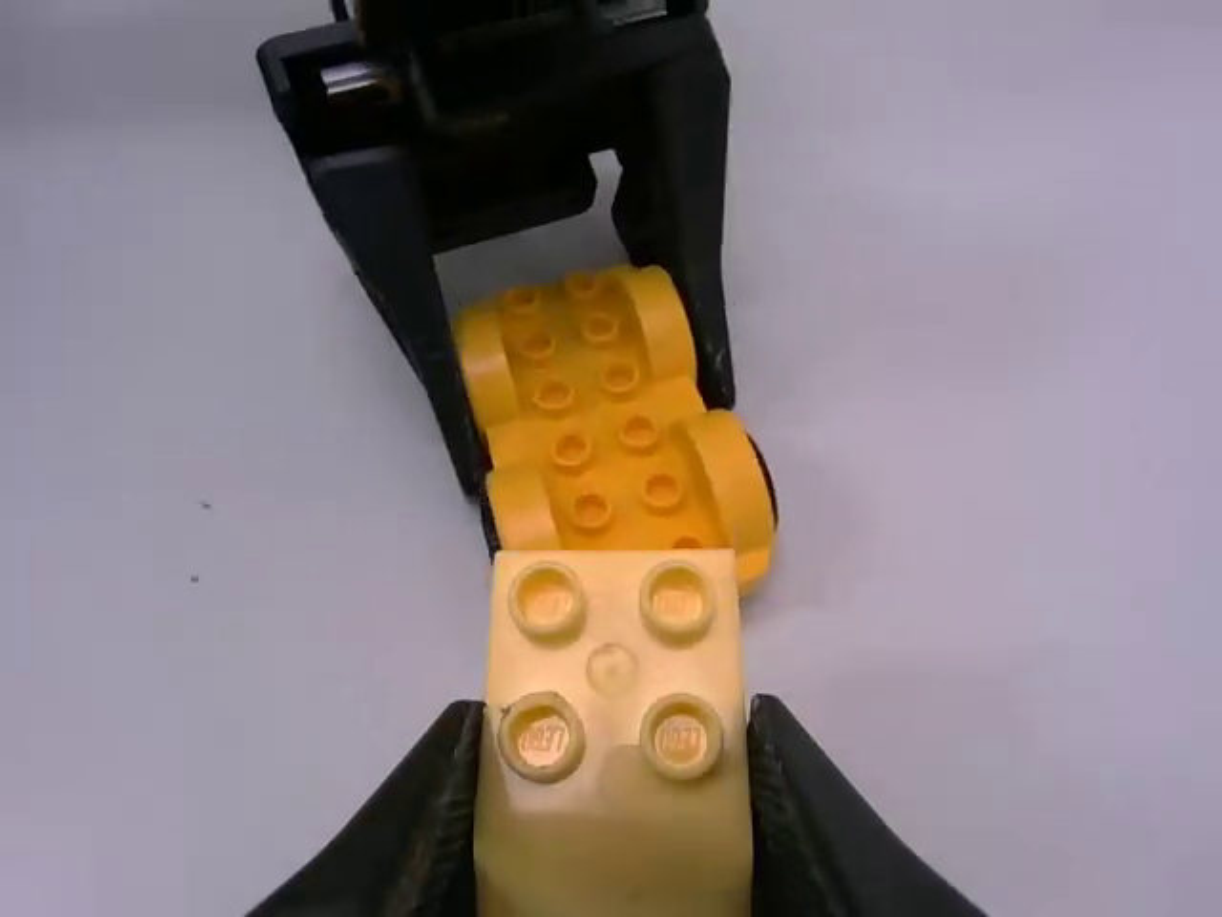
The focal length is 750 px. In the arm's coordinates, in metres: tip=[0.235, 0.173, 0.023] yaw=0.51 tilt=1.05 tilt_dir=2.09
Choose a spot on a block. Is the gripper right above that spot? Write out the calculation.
Block: at (613, 810)
Going straight down, the gripper lands at: (618, 742)
Error right in the picture ≈ -0.001 m
Error up in the picture ≈ -0.010 m
Picture right, in the arm's axes = (cos(yaw), sin(yaw)) = (cos(0.51), sin(0.51)) = (0.873, 0.488)
Picture up, in the arm's axes = (-sin(yaw), cos(yaw)) = (-0.488, 0.873)
Move = error right × picture right + error up × picture up = -0.001 × (0.873, 0.488) + (-0.010) × (-0.488, 0.873) = (0.004, -0.009) m
Target = tip + move = (0.235, 0.173) + (0.004, -0.009) = (0.239, 0.164) m
Length of the move = √(0.004² + (-0.009)²) = 0.010 m
Lined up (within 0.02 m)? 0.010 < 0.02, so yes
